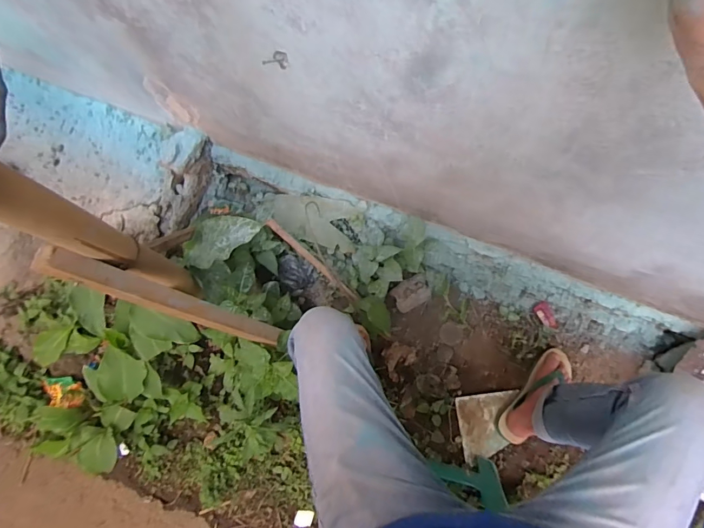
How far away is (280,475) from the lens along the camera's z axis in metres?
1.096

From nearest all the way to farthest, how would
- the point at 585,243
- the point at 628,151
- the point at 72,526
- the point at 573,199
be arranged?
the point at 628,151 → the point at 573,199 → the point at 585,243 → the point at 72,526

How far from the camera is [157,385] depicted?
1034 mm

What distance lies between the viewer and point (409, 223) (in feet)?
3.570

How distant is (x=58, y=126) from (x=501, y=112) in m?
1.214

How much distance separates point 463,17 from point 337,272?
2.647 feet

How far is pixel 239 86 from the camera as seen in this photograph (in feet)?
2.635

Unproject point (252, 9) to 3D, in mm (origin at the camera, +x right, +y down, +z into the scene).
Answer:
(-137, -351, 580)

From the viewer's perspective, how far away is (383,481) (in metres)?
0.574

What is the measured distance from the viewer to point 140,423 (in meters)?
1.057

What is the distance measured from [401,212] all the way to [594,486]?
71.5 cm

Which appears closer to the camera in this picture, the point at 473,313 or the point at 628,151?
the point at 628,151

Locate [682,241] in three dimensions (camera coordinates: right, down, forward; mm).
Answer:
(540, -38, 689)

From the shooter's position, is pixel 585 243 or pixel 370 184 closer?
pixel 585 243

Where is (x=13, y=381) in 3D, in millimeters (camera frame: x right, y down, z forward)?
(-888, 307, 1104)

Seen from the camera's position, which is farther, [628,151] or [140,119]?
[140,119]

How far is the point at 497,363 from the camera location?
113.7 centimetres

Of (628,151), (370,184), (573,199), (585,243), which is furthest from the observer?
(370,184)

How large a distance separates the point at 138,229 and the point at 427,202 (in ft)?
2.622

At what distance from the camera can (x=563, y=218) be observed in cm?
80.0

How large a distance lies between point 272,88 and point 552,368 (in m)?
0.940

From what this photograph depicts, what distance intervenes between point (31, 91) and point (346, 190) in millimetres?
958

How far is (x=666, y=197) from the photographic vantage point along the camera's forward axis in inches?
23.81
